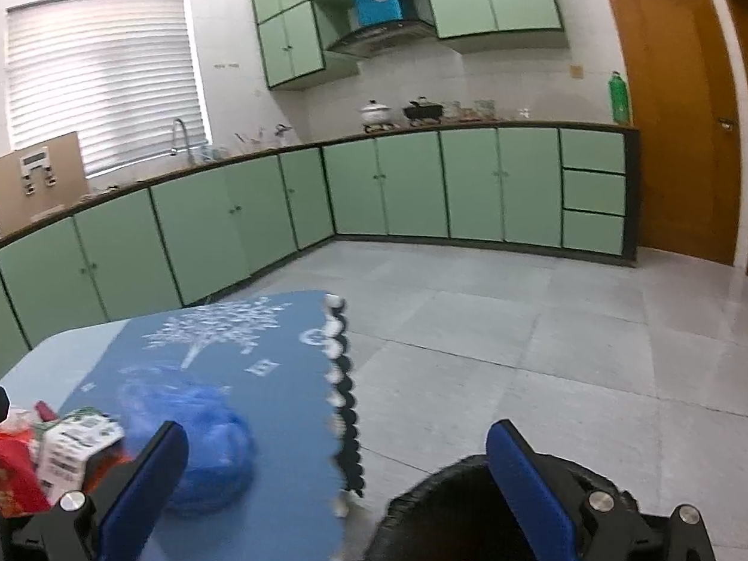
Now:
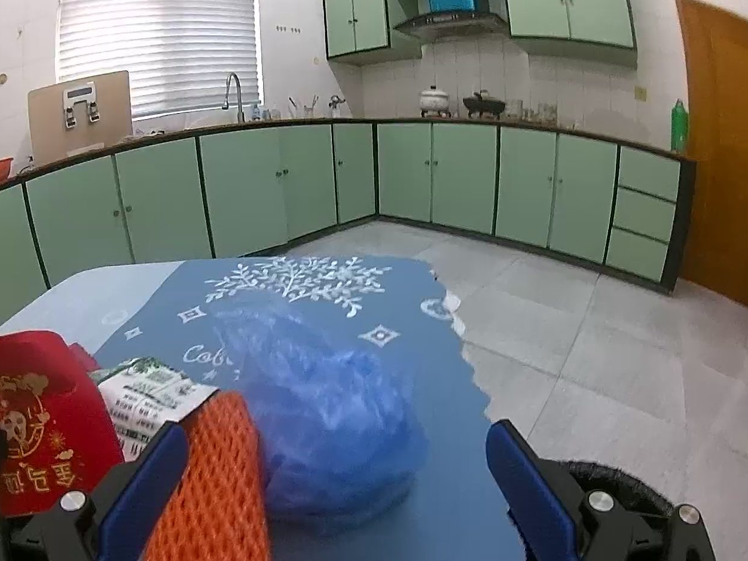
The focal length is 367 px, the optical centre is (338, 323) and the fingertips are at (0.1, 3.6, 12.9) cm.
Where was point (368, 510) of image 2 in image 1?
[216, 499]
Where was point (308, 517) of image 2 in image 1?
[174, 505]
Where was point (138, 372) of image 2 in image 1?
[75, 420]
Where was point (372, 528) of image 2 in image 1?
[224, 510]
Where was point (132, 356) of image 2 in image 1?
[78, 407]
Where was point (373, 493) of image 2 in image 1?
[216, 488]
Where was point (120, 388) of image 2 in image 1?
[58, 434]
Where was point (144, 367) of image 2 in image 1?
[80, 416]
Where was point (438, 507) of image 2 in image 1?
[272, 496]
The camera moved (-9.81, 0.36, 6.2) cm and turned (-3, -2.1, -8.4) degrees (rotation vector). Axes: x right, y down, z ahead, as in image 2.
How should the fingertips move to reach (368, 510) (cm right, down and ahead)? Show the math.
Same point in image 1: (216, 499)
Lens distortion: too large to triangulate
Depth by eye ≈ 15.0 cm
Right of the camera ≈ 1.3 cm
Down from the camera ≈ 8.4 cm
Offset = (right, down, depth) − fingertips = (1.3, 8.4, 15.0) − (0.1, 3.6, 12.9) = (1.2, 4.8, 2.1) cm
Would closing now pinch that exact spot? no
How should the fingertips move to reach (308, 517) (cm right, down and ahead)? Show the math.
Same point in image 1: (174, 505)
Lens distortion: too large to triangulate
Depth by eye ≈ 14.3 cm
Right of the camera ≈ -1.3 cm
Down from the camera ≈ 8.4 cm
Offset = (right, down, depth) − fingertips = (-1.3, 8.4, 14.3) − (0.1, 3.6, 12.9) = (-1.4, 4.8, 1.4) cm
Would closing now pinch that exact spot? no
